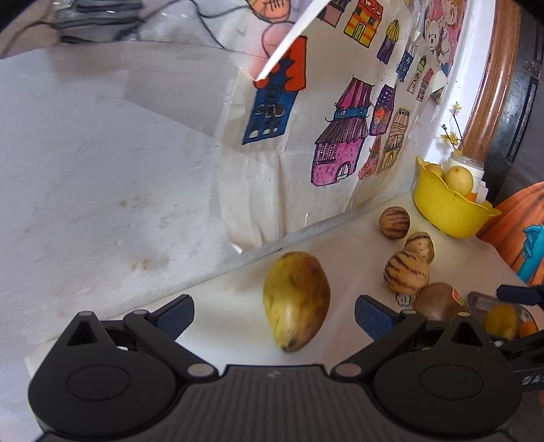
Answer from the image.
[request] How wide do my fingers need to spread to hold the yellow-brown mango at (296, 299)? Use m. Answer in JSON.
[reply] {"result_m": 0.050}
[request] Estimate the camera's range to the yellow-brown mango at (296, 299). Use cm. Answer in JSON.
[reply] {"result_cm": 16.3}
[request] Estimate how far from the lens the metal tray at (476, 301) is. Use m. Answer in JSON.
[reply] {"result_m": 0.264}
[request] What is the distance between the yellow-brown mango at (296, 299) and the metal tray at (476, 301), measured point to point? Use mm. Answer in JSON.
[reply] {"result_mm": 297}
